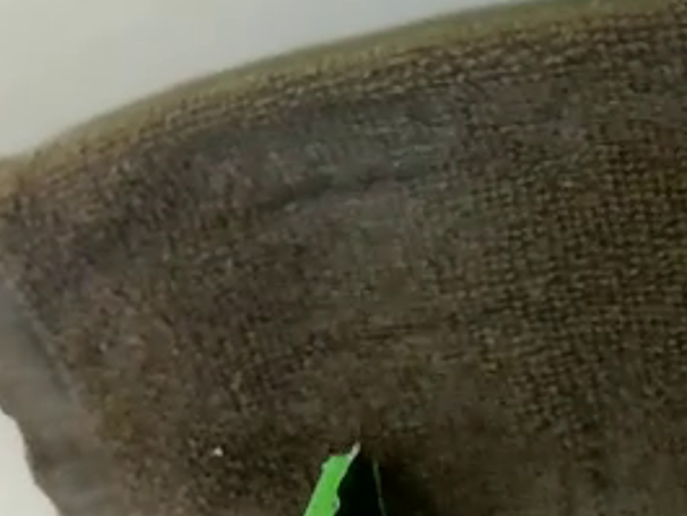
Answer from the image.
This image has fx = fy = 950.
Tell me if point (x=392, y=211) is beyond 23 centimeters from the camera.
no
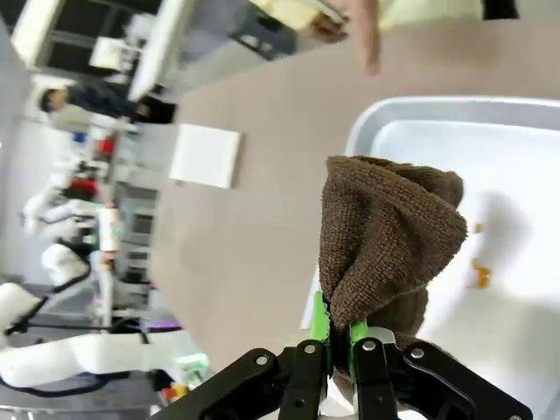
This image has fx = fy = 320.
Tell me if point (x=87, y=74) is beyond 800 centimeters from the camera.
no
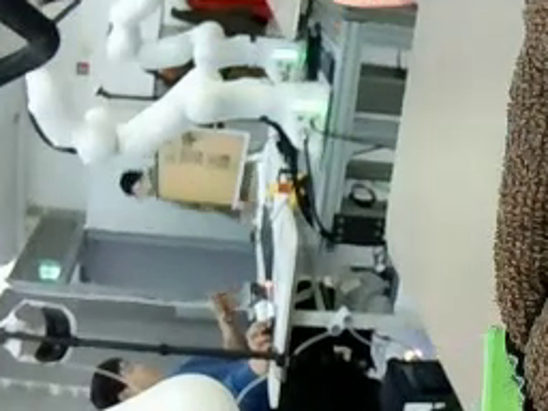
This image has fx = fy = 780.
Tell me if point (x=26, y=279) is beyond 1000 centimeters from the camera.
no
